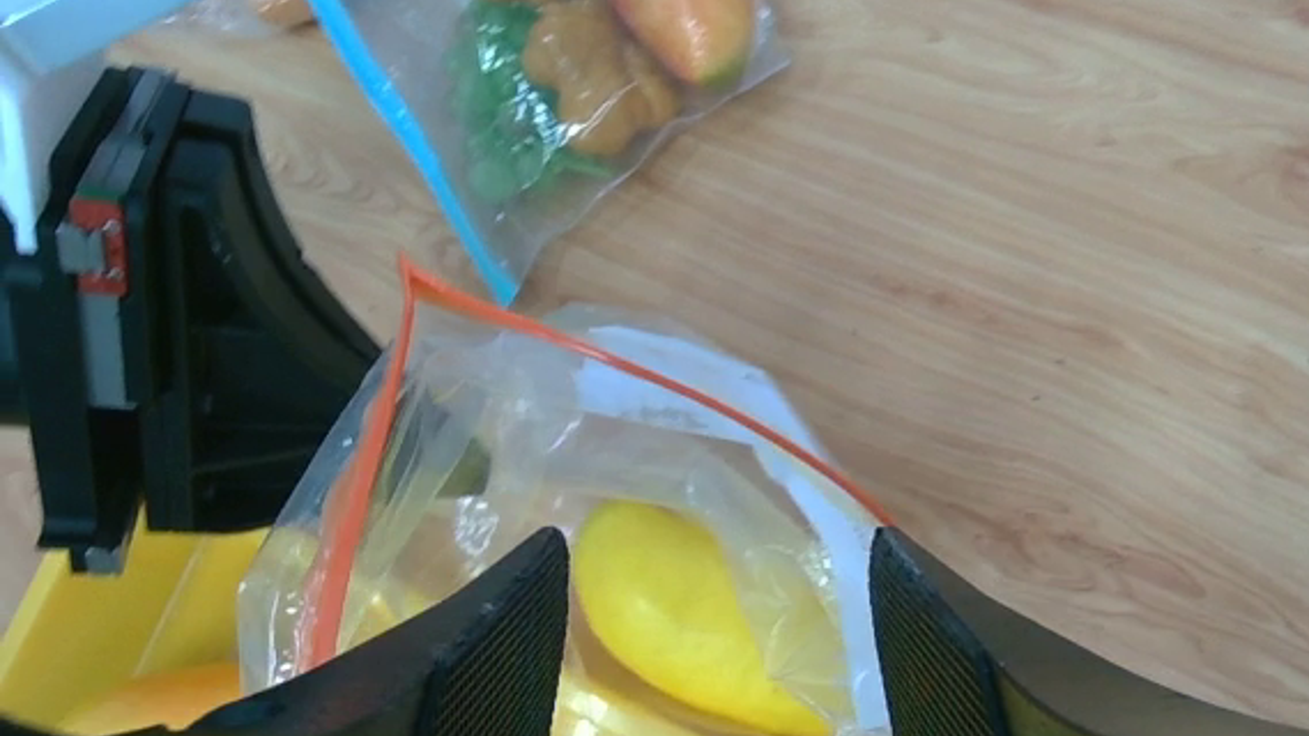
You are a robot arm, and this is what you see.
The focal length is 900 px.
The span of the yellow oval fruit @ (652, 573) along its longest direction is 8.5 centimeters.
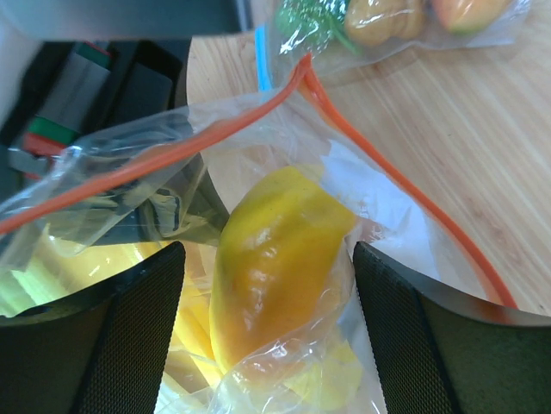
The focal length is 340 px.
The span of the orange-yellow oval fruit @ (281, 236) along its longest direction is 9.6 centimeters.
